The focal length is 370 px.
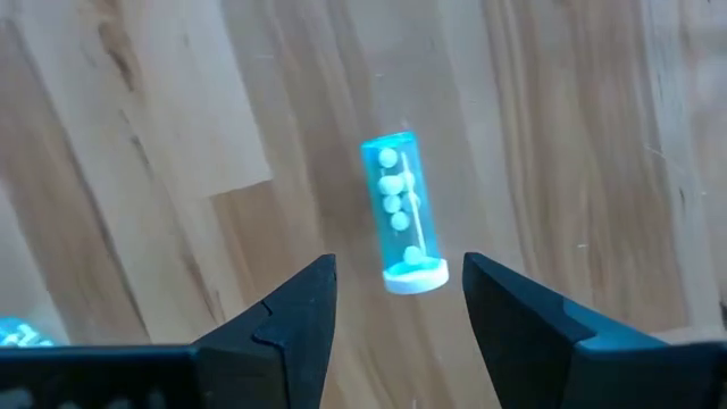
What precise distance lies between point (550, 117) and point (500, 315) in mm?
109

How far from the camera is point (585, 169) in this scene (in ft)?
0.529

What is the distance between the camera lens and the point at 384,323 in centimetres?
18.2

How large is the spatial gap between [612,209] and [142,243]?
0.734ft

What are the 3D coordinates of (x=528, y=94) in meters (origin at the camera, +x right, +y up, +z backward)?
(0.067, 0.047, -0.157)

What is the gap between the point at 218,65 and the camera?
162 mm

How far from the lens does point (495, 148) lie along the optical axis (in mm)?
162

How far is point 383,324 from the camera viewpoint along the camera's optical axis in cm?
18.2

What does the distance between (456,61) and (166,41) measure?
12.8 cm

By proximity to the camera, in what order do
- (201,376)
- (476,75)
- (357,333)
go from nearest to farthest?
(201,376)
(476,75)
(357,333)

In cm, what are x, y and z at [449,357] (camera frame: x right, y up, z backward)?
(3.9, -7.6, -18.3)

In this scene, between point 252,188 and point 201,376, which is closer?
point 201,376

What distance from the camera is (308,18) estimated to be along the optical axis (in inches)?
6.15

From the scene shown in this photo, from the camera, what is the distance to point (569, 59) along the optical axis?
153mm

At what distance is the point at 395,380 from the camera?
18.8 cm

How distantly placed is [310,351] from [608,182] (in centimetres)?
15.2

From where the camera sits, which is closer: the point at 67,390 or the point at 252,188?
the point at 67,390
